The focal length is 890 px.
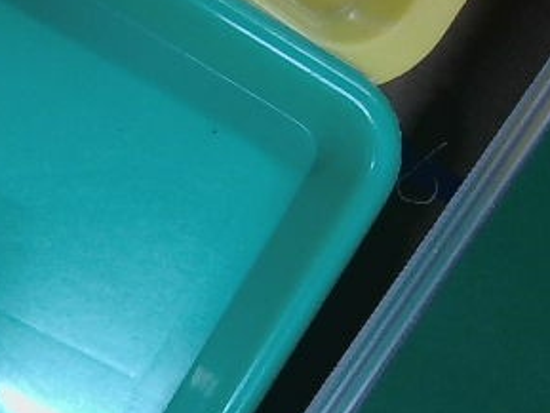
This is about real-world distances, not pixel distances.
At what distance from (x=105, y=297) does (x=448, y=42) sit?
0.146 m

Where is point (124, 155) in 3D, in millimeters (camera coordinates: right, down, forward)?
(-50, -17, 292)

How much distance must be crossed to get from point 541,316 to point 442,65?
0.099 m

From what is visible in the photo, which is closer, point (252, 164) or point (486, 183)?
point (486, 183)

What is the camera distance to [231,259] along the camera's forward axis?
304 millimetres

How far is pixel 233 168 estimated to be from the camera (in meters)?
0.299

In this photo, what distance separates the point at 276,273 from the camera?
295 millimetres

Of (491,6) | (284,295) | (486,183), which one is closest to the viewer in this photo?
(486,183)

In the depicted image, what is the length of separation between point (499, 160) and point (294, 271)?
7.2cm

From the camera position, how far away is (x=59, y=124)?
0.286 meters

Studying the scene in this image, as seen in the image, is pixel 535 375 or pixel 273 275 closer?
pixel 535 375

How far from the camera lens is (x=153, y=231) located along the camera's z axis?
298 mm

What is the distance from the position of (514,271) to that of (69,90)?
148mm

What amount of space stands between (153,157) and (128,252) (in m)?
0.033

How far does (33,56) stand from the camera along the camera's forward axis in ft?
0.923

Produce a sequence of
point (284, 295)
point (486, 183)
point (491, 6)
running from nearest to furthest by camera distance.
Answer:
point (486, 183) < point (284, 295) < point (491, 6)

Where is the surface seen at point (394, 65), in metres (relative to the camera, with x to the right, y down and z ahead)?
(0.036, -0.043, 0.282)

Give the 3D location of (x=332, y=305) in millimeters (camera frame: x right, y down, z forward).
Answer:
(20, 36, 319)

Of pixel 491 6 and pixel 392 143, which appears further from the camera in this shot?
pixel 491 6

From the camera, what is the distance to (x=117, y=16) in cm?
28.3

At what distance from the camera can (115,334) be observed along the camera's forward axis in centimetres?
30.1

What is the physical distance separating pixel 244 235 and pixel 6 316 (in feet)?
0.282

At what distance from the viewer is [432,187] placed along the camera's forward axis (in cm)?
32.2
